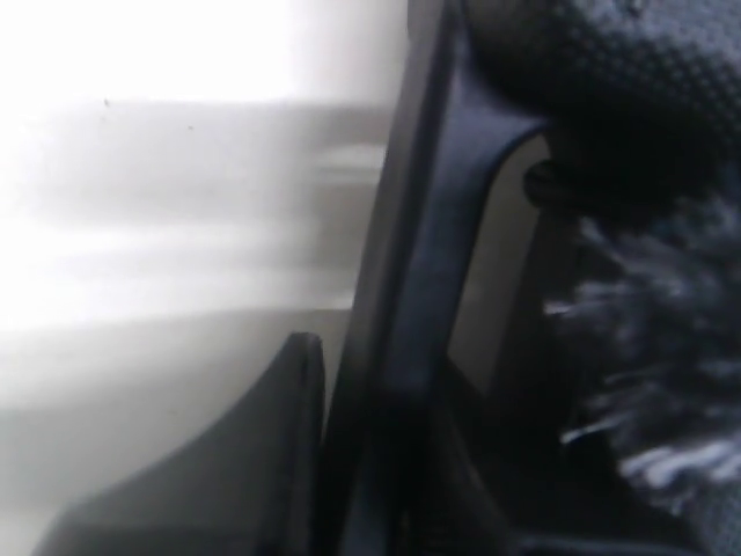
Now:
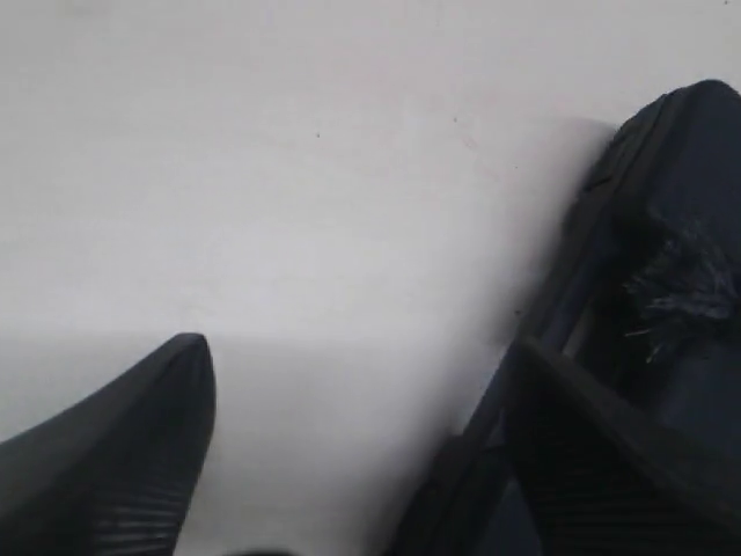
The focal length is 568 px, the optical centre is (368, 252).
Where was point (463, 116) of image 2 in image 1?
out of view
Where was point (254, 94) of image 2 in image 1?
out of view
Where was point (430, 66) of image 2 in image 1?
out of view
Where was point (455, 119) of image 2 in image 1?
out of view
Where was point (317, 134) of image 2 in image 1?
out of view
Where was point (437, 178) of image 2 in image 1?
out of view
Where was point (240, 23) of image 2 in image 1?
out of view
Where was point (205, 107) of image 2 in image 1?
out of view
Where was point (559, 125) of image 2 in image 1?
out of view
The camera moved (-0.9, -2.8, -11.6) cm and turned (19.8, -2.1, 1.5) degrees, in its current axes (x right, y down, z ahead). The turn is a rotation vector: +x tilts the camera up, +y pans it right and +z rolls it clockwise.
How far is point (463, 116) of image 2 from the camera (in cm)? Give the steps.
Match in image 1: out of view, so can't triangulate
Depth ≈ 29.8 cm
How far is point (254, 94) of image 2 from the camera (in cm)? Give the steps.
Match in image 1: out of view, so can't triangulate
Depth ≈ 26.9 cm
